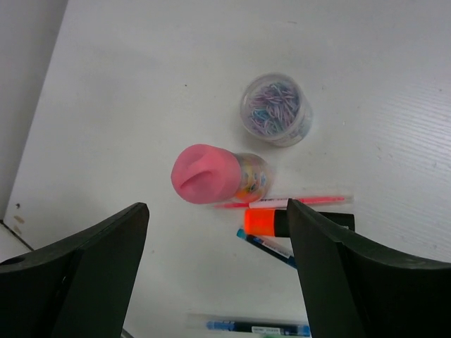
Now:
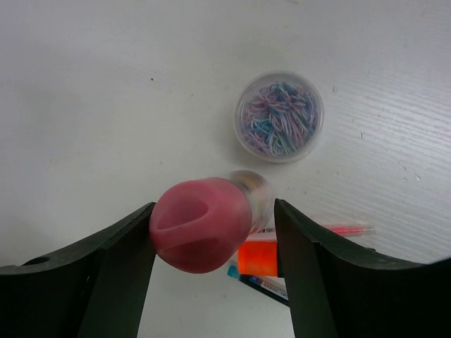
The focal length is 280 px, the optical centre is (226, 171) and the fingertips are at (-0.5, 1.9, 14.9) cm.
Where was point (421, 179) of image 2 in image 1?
[392, 157]
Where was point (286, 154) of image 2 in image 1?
[278, 135]
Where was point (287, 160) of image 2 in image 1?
[285, 144]
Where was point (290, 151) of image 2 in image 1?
[282, 132]
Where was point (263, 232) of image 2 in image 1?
[264, 201]
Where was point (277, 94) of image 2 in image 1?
[274, 90]
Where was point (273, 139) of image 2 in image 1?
[269, 123]
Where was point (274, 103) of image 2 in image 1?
[270, 97]
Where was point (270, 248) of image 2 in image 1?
[270, 214]
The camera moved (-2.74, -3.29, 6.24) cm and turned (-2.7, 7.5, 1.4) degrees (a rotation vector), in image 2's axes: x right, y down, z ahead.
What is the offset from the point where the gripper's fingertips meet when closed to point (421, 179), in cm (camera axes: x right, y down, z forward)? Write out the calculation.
Match in image 1: (392, 157)
Lens distortion: small
Corrected for the turn = (392, 157) rotated by (2.7, -7.5, -1.4) degrees = (346, 142)
Shift in x = 346 - 421 = -75 px
Pixels from centre = 346 - 226 = 120 px
Depth = (focal length * move right - pixels from centre * move ahead) / shift = (280 * (-2.74) - 120 * 6.24) / (-75) = (-767.2 - 748.8) / (-75) = -1516 / (-75) = 20.2 cm
Right of the camera ~ 14.2 cm
Down from the camera ~ 0.6 cm
Offset = (right, down, depth) - fingertips = (14.2, 0.6, 20.2) - (-0.5, 1.9, 14.9) = (14.7, -1.3, 5.3) cm
If I closed now, would that point be between the fingertips? no
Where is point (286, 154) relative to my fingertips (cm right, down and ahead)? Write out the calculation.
Match in image 1: (278, 135)
Lens distortion: small
Corrected for the turn = (278, 135) rotated by (2.7, -7.5, -1.4) degrees = (240, 121)
Shift in x = 240 - 286 = -46 px
Pixels from centre = 240 - 226 = 14 px
Depth = (focal length * move right - pixels from centre * move ahead) / shift = (280 * (-2.74) - 14 * 6.24) / (-46) = (-767.2 - 87.36) / (-46) = -854.56 / (-46) = 18.6 cm
Right of the camera = (x - centre x) * depth / focal length = (286 - 226) * 18.6 / 280 = 4.0 cm
Down from the camera = (y - centre y) * depth / focal length = (154 - 171) * 18.6 / 280 = -1.1 cm
Offset = (right, down, depth) - fingertips = (4.0, -1.1, 18.6) - (-0.5, 1.9, 14.9) = (4.5, -3.0, 3.7) cm
If I closed now, would that point be between the fingertips? no
